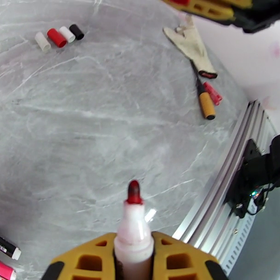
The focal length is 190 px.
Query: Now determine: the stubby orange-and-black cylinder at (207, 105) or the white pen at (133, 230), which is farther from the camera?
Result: the stubby orange-and-black cylinder
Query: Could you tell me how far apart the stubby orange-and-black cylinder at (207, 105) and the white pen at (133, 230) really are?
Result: 332 mm
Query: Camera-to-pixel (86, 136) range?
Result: 238 mm
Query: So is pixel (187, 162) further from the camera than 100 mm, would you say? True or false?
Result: true
